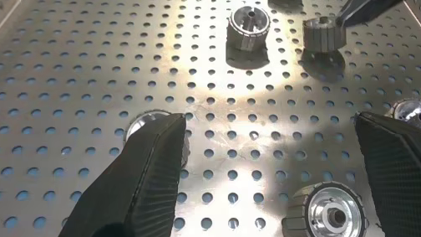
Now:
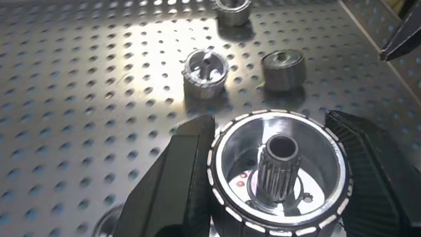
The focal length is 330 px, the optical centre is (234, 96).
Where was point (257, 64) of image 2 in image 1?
[300, 29]
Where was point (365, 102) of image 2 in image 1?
[404, 76]
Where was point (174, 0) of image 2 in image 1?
out of view
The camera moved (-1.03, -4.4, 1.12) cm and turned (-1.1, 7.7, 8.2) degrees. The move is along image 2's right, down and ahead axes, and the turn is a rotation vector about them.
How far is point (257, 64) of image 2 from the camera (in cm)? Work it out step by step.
In image 1: (300, 29)
Lens distortion: small
Corrected for the turn = (300, 29) rotated by (1.1, -7.7, -8.2) degrees = (245, 18)
Disparity in y = 18 − 64 = -46 px
Pixels from centre = 18 − 96 = -78 px
Depth = (focal length × move down − pixels from centre × move ahead) / disparity = (330 × (-4.4) − (-78) × 1.12) / (-46) = (-1452 − (-87.36)) / (-46) = -1364.64 / (-46) = 29.7 cm
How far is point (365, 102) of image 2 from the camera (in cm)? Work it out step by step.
In image 1: (404, 76)
Lens distortion: small
Corrected for the turn = (404, 76) rotated by (1.1, -7.7, -8.2) degrees = (347, 51)
Disparity in y = 51 − 102 = -51 px
Pixels from centre = 51 − 96 = -45 px
Depth = (focal length × move down − pixels from centre × move ahead) / disparity = (330 × (-4.4) − (-45) × 1.12) / (-51) = (-1452 − (-50.4)) / (-51) = -1401.6 / (-51) = 27.5 cm
